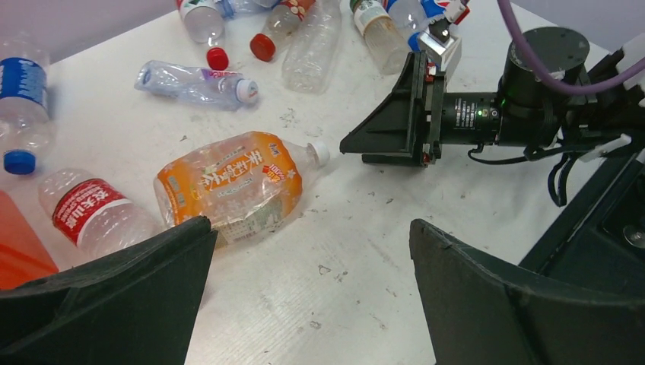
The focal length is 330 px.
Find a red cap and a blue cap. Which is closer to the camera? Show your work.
Red cap: at (262, 46), depth: about 51.8 cm
Blue cap: at (19, 157), depth: about 40.9 cm
Comparison: 40.9 < 51.8
Closer: blue cap
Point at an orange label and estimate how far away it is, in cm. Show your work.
Pixel: (224, 179)
Endpoints: (170, 204), (295, 165)
Size in pixels = sqrt((295 - 170)^2 + (204 - 165)^2) = 131 px
Actual size: about 13.5 cm
Depth = focal length * actual size / size in pixels = 330 * 13.5 / 131 = 34.0 cm
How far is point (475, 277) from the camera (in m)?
0.085
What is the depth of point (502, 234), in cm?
39.8
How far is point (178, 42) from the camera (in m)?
0.566
